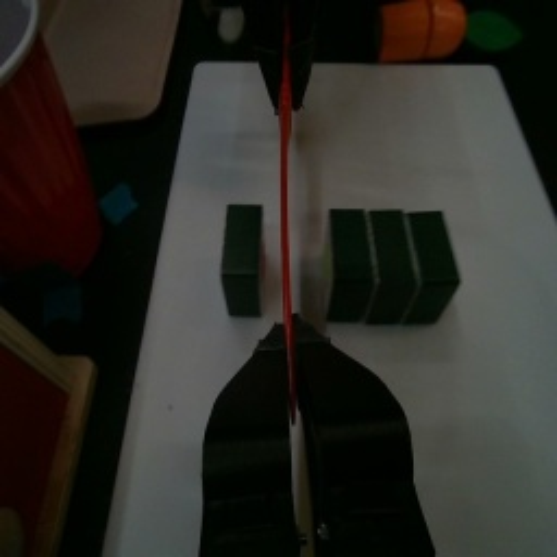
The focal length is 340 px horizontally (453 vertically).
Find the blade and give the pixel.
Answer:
[286,196]

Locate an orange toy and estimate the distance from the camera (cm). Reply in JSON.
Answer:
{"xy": [425, 27], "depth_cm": 23.3}

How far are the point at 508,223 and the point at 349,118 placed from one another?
0.103m

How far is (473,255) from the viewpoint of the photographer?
17.6 cm

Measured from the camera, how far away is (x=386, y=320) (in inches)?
6.25

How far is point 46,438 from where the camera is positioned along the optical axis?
0.447 ft

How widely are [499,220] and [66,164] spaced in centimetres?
22.0

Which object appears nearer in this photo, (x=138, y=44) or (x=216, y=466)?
(x=216, y=466)

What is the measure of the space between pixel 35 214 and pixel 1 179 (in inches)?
0.77

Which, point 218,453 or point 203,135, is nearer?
point 218,453

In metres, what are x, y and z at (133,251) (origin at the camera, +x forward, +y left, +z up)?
(0.184, 0.081, 0.012)

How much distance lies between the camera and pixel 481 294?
16.7 cm

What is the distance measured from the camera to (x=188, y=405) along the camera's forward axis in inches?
5.87

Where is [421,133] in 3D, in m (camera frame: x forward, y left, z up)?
(0.210, -0.089, 0.069)

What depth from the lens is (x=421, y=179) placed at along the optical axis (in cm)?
19.6

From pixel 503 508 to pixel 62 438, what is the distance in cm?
18.4

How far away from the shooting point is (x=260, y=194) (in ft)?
0.638

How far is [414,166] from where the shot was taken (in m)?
0.200
